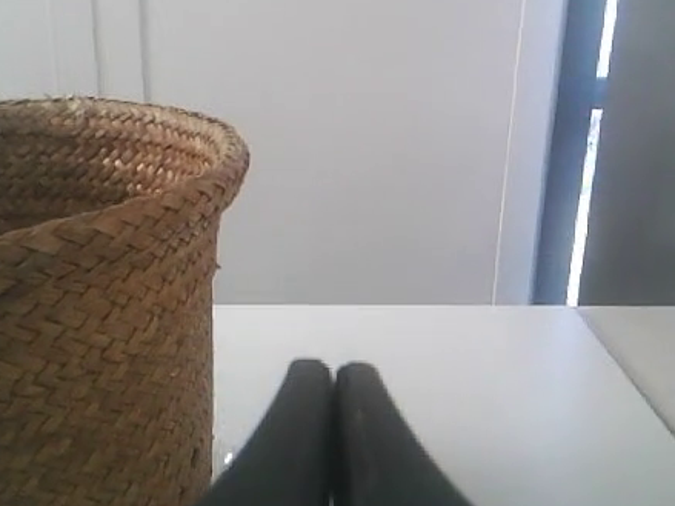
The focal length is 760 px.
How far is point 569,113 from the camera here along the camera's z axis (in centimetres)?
102.7

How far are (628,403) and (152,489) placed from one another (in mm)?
400

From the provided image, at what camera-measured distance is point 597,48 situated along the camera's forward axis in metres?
0.994

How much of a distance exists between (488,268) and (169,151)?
78.9 cm

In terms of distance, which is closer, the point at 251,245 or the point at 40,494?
the point at 40,494

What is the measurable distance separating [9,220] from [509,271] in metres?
0.798

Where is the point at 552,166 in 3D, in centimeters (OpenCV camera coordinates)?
(29.9, -12.0, 105.1)

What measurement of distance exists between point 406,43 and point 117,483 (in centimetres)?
82.9

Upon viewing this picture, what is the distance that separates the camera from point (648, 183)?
980 mm

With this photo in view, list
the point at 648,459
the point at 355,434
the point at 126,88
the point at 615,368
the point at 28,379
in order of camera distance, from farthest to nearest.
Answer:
the point at 126,88 → the point at 615,368 → the point at 648,459 → the point at 28,379 → the point at 355,434

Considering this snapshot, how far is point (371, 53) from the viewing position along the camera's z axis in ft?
3.345

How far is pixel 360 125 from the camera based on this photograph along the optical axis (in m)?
1.058

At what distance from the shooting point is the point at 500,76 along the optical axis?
1.021m

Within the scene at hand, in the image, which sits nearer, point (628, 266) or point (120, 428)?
point (120, 428)

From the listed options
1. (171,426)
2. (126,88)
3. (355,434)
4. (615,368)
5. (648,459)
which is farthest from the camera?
(126,88)

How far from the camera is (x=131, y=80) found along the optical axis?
1.030 metres

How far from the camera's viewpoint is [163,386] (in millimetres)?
302

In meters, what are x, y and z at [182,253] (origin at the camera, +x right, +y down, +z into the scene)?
(-0.059, 0.000, 0.290)

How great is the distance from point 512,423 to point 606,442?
6.4 cm

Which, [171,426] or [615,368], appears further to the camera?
[615,368]

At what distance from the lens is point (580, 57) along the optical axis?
999 millimetres

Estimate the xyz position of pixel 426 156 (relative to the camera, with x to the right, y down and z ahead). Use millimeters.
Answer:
(126, -138, 1069)

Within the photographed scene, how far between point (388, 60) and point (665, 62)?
345 mm
